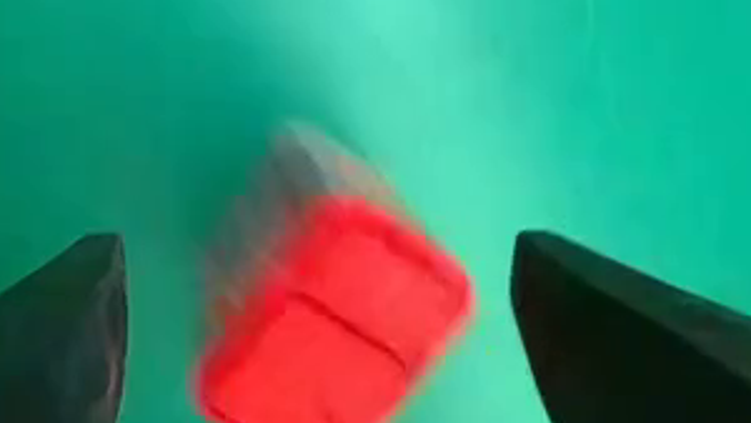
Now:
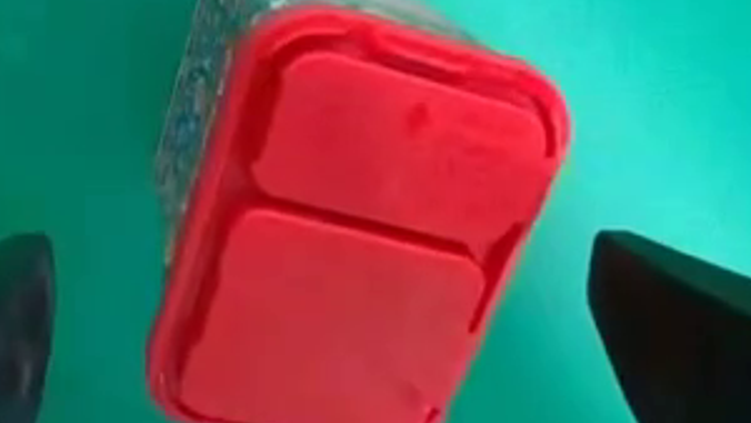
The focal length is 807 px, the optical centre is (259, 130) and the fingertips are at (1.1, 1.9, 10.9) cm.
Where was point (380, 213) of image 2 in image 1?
[359, 322]
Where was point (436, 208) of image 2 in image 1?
[388, 328]
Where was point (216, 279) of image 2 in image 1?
[260, 335]
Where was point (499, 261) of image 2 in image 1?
[414, 370]
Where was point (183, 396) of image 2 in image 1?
[219, 405]
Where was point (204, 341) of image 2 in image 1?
[243, 372]
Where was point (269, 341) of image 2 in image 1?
[276, 382]
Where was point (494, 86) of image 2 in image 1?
[432, 271]
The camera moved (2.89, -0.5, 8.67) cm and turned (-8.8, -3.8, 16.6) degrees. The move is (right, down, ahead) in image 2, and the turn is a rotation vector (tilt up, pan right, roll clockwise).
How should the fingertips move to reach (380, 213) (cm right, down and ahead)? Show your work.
In image 1: (359, 322)
Lens distortion: small
Corrected for the turn = (359, 322) rotated by (8.8, 3.8, -16.6) degrees = (443, 154)
Shift in x = 443 − 380 = 63 px
Pixels from centre = 443 − 259 = 184 px
Depth = (focal length × move right − pixels from centre × move ahead) ÷ shift = (807 × 2.89 − 184 × 8.67) ÷ 63 = (2332.23 − 1595.28) ÷ 63 = 736.95 ÷ 63 = 11.7 cm
Right of the camera = (x − centre x) × depth ÷ focal length = (380 − 259) × 11.7 ÷ 807 = 1.8 cm
Down from the camera = (y − centre y) × depth ÷ focal length = (213 − 130) × 11.7 ÷ 807 = 1.2 cm
Offset = (right, down, depth) − fingertips = (1.8, 1.2, 11.7) − (1.1, 1.9, 10.9) = (0.7, -0.7, 0.8) cm
Between the fingers? maybe
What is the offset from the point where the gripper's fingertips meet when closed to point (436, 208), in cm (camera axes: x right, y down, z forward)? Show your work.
In image 1: (388, 328)
Lens distortion: small
Corrected for the turn = (388, 328) rotated by (8.8, 3.8, -16.6) degrees = (473, 152)
Shift in y = 152 − 208 = -56 px
Pixels from centre = 152 − 130 = 22 px
Depth = (focal length × move down − pixels from centre × move ahead) ÷ shift = (807 × (-0.5) − 22 × 8.67) ÷ (-56) = (-403.5 − 190.74) ÷ (-56) = -594.24 ÷ (-56) = 10.6 cm
Right of the camera = (x − centre x) × depth ÷ focal length = (436 − 259) × 10.6 ÷ 807 = 2.3 cm
Down from the camera = (y − centre y) × depth ÷ focal length = (208 − 130) × 10.6 ÷ 807 = 1.0 cm
Offset = (right, down, depth) − fingertips = (2.3, 1.0, 10.6) − (1.1, 1.9, 10.9) = (1.2, -0.9, -0.3) cm
Between the fingers? yes
